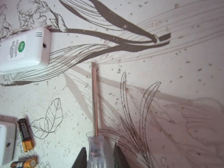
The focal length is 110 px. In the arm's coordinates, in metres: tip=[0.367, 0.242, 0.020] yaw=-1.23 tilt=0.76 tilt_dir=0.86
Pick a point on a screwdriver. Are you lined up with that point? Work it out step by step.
Screwdriver: at (95, 164)
Where the gripper would land, going straight down: (98, 153)
Offset right in the picture ≈ -0.003 m
Offset up in the picture ≈ -0.008 m
Picture right, in the arm's axes = (cos(yaw), sin(yaw)) = (cos(-1.23), sin(-1.23)) = (0.334, -0.942)
Picture up, in the arm's axes = (-sin(yaw), cos(yaw)) = (0.942, 0.334)
Move = offset right × picture right + offset up × picture up = -0.003 × (0.334, -0.942) + (-0.008) × (0.942, 0.334) = (-0.009, 0.000) m
Goal = tip + move = (0.367, 0.242) + (-0.009, 0.000) = (0.358, 0.242) m
Length of the move = √((-0.009)² + 0.000²) = 0.009 m
Lined up (within 0.02 m)? 0.009 < 0.02, so yes
